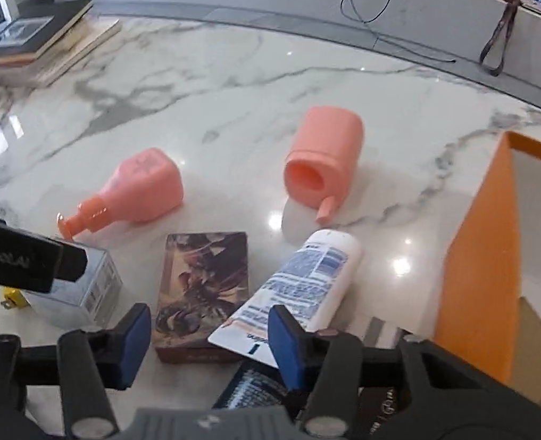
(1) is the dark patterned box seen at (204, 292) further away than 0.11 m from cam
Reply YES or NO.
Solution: YES
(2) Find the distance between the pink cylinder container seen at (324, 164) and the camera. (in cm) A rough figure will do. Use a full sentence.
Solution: The z-distance from the camera to the pink cylinder container seen at (324, 164) is 29 cm.
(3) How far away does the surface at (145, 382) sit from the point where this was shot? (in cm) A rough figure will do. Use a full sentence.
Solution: Seen from the camera, the surface at (145, 382) lies at a depth of 22 cm.
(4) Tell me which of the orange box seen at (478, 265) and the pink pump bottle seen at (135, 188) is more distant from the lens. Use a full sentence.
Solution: For the orange box seen at (478, 265) versus the pink pump bottle seen at (135, 188), the deeper object is the pink pump bottle.
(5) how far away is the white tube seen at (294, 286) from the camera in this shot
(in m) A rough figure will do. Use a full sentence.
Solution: The white tube seen at (294, 286) appears at a camera distance of 0.23 m.
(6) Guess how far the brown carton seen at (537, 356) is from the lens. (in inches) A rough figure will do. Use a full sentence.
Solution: In this image, the depth of the brown carton seen at (537, 356) is roughly 7 in.
